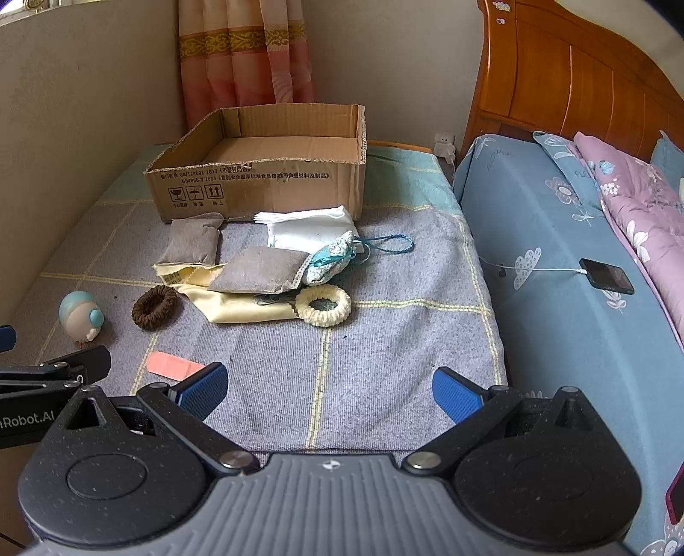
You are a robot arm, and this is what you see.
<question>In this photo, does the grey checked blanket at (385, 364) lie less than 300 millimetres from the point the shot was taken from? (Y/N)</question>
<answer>Y</answer>
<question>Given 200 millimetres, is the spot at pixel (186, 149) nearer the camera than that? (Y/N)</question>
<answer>N</answer>
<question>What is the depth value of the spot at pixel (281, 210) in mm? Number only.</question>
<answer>344</answer>
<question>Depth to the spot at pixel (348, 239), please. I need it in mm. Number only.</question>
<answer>300</answer>
